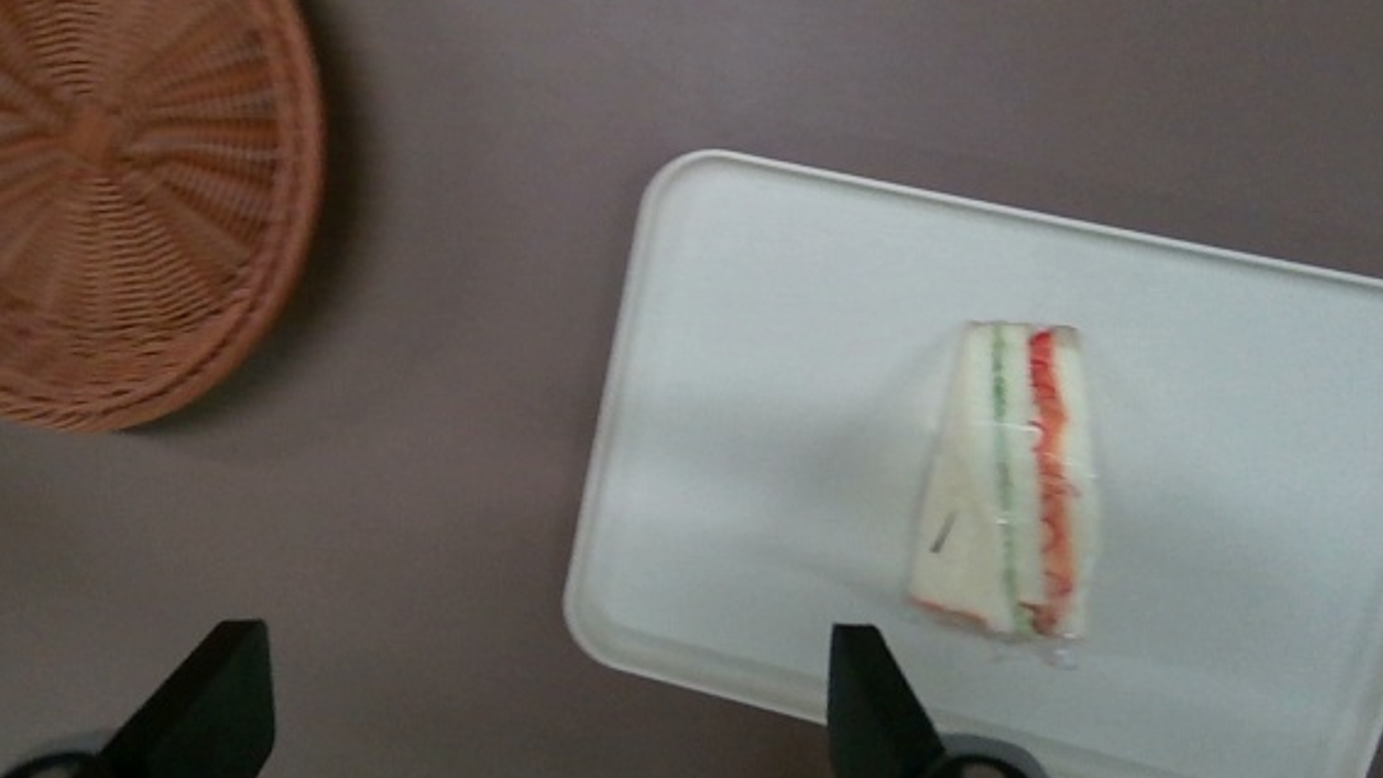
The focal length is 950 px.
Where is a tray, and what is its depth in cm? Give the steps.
Location: (799, 304)
Endpoints: (965, 729), (1065, 220)
Apparent size = √((1065 - 965)² + (729 - 220)²) = 519 px
True size ≈ 25.2 cm
Depth = focal length · true size / apparent size = 950 · 25.2 / 519 = 46.1 cm
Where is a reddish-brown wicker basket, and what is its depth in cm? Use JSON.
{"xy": [79, 108], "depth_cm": 49.6}
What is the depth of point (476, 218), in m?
0.478
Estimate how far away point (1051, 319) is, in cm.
43.6
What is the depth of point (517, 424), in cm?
48.9
